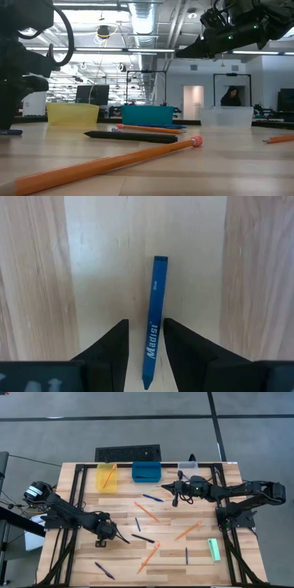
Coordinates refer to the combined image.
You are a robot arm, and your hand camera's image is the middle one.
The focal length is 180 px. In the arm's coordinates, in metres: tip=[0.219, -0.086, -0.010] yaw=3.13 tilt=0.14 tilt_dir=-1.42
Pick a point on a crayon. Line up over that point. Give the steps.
Crayon: pixel (153, 321)
Spot straight below the gripper: (145, 326)
Offset right in the image ≈ 0.005 m
Offset up in the image ≈ 0.006 m
Image right, in the arm's axes = (cos(yaw), sin(yaw)) = (cos(3.13), sin(3.13)) = (-1.000, 0.012)
Image up, in the arm's axes = (-sin(yaw), cos(yaw)) = (-0.012, -1.000)
Move = offset right × image right + offset up × image up = 0.005 × (-1.000, 0.012) + 0.006 × (-0.012, -1.000) = (-0.005, -0.006) m
Target = tip + move = (0.219, -0.086) + (-0.005, -0.006) = (0.214, -0.092) m
Distance to move = √((-0.005)² + (-0.006)²) = 0.008 m
Lined up to begin with (within 0.02 m)? 0.008 < 0.02, so yes
